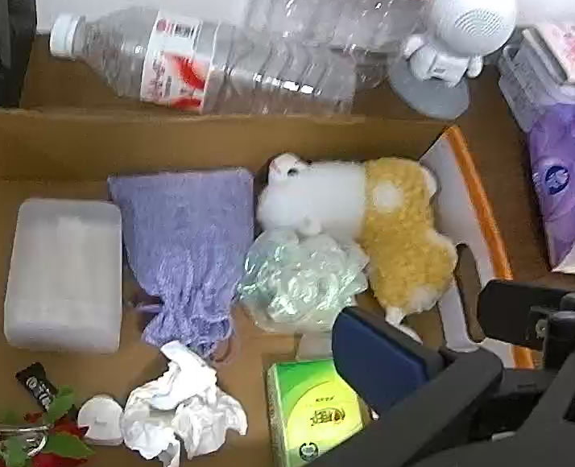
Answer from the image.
<question>does the spot at pixel [469, 464] exceed 3.1 cm in distance from the camera</question>
<answer>yes</answer>
<question>How far into the scene is the spot at pixel [457, 86], counting from the camera? Tell me briefly.</question>
<answer>In this image, the depth of the spot at pixel [457, 86] is roughly 53.0 cm.</answer>
<question>So how far is the spot at pixel [492, 270] from the spot at pixel [122, 403]? Tell me briefly.</question>
<answer>Going straight from the spot at pixel [492, 270] to the spot at pixel [122, 403] covers 23.8 cm.</answer>
